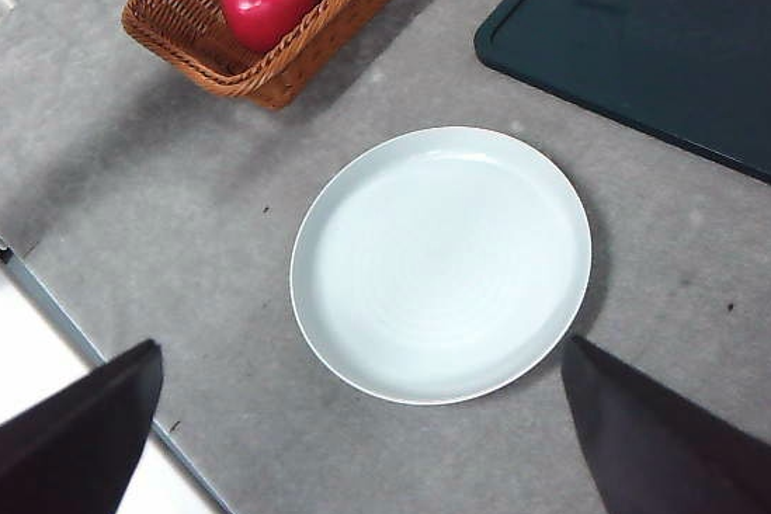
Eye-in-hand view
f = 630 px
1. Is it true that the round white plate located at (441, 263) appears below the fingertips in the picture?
no
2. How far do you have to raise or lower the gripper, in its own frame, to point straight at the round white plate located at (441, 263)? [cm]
down: 10.5 cm
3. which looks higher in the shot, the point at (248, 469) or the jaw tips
the jaw tips
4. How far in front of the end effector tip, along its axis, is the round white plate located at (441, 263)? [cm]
~25.2 cm
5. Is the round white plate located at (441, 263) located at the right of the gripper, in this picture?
yes
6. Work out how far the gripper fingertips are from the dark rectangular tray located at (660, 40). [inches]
~15.3 in
